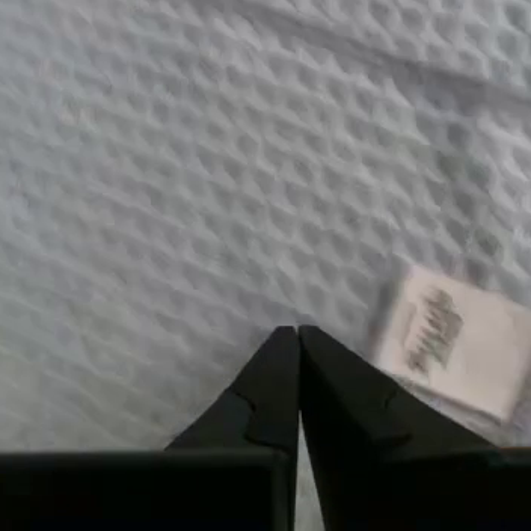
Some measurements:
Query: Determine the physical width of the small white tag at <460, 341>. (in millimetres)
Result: 33
